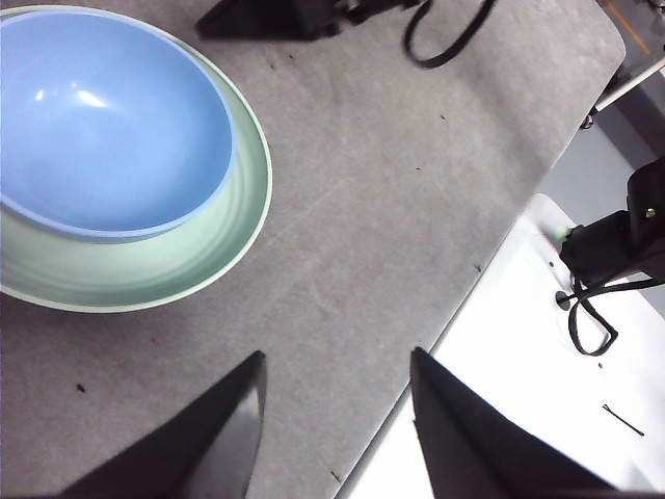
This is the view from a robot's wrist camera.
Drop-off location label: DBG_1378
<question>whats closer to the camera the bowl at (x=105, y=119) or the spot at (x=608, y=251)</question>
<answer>the bowl</answer>
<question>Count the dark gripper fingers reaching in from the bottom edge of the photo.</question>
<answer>Two fingers</answer>
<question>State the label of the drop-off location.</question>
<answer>DBG_1378</answer>
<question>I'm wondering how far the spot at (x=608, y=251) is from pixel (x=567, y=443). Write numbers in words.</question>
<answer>eighteen centimetres</answer>
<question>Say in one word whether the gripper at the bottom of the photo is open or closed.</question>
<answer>Open</answer>
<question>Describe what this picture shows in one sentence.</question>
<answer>A blue bowl sits on a pale green plate on a grey surface, with dark gripper fingers at the bottom and other dark robotic-looking parts with cables at the top and right.</answer>
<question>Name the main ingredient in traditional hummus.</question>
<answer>Chickpeas</answer>
